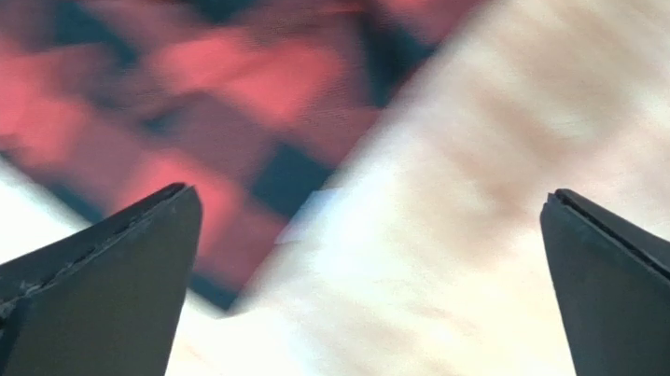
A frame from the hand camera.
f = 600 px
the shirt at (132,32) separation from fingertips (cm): 18
